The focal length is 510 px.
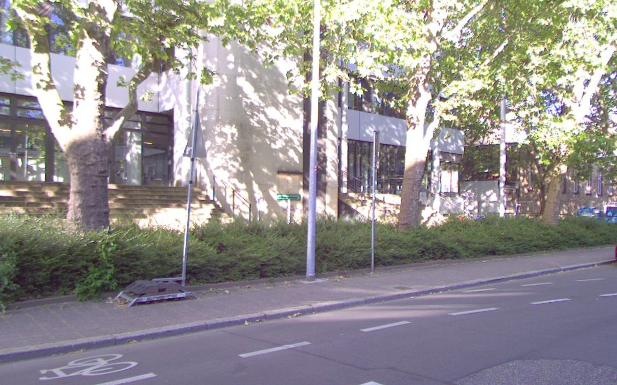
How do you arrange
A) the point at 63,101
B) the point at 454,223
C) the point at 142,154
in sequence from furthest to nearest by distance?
the point at 142,154
the point at 454,223
the point at 63,101

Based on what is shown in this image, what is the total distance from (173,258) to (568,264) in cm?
1132

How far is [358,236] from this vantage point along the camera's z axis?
1278 centimetres

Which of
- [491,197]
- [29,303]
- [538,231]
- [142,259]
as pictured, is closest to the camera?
[29,303]

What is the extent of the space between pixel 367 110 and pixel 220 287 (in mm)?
23188

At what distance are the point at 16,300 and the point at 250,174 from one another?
12635 mm

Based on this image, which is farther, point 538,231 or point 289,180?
point 289,180

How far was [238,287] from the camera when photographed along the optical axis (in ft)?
30.6

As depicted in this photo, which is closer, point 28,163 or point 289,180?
point 289,180

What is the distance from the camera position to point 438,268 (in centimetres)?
1264

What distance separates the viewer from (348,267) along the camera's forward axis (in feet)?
38.1

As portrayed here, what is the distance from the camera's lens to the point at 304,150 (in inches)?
838

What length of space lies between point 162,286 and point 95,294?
1017 mm

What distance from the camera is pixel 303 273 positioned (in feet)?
34.8

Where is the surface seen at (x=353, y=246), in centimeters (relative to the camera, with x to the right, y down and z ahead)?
(108, 123, 1205)

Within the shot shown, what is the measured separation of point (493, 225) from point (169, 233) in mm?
12437

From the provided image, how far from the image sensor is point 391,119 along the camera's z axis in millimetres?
32316

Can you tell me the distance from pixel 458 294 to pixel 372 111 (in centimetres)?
2265

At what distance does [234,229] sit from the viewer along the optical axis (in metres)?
11.1

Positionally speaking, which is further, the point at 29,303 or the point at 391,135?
the point at 391,135

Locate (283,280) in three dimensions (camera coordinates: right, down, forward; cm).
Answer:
(-49, 170, 1012)

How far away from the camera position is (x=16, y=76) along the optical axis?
35.6 ft

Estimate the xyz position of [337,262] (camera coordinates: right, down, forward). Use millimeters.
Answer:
(645, 1511, 11359)
